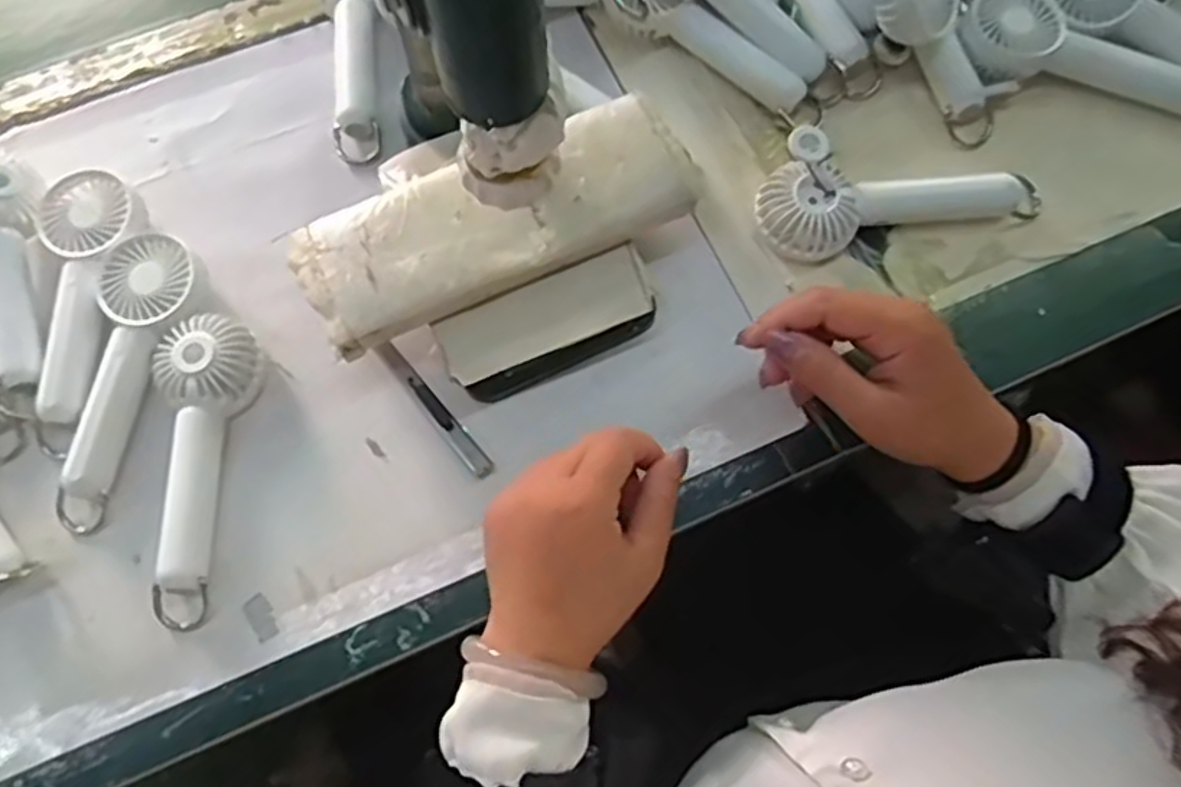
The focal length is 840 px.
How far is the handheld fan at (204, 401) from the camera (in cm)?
44.5
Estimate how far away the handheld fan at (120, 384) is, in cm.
45.9
